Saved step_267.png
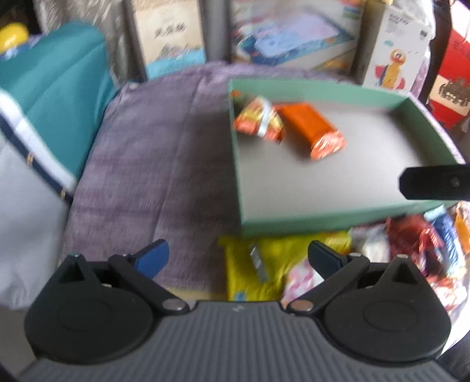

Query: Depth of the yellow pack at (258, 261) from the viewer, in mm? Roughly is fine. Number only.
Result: 191
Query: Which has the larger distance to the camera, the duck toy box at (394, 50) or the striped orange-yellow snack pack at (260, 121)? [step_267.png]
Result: duck toy box
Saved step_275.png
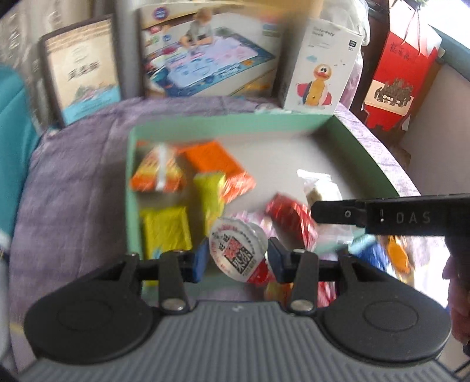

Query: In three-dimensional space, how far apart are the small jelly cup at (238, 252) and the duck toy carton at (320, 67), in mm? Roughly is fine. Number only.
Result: 433
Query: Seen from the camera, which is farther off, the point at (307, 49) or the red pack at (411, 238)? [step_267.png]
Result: point at (307, 49)
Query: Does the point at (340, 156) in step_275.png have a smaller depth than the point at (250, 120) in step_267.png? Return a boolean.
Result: False
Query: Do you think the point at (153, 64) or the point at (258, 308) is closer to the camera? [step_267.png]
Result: point at (258, 308)
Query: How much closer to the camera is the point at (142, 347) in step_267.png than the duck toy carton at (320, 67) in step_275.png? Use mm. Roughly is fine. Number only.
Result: 354
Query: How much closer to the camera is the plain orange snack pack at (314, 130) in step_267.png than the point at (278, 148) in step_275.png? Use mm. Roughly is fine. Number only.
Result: 93
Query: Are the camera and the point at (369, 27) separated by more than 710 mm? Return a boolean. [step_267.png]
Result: False
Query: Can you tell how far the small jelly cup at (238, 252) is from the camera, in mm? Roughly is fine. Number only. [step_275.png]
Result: 141
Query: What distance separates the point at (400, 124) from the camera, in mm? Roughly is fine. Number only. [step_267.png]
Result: 341
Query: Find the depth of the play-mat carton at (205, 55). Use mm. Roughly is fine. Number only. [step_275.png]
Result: 396
